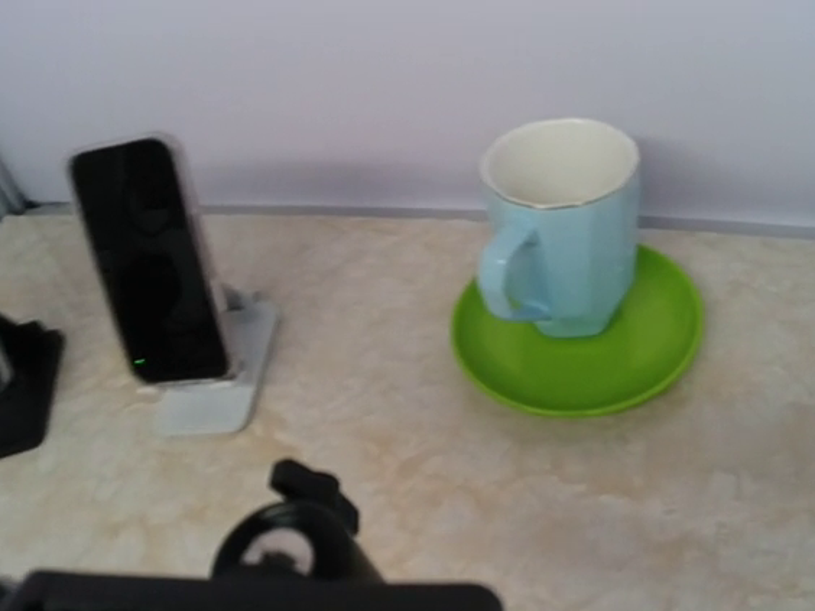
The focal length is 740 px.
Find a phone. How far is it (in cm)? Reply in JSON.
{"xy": [162, 289], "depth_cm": 40.5}
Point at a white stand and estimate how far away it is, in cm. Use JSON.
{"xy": [197, 408], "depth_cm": 45.5}
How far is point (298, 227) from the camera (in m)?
0.58
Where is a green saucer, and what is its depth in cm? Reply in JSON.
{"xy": [609, 371], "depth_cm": 41.9}
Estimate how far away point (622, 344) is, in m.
0.43
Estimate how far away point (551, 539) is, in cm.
35.9
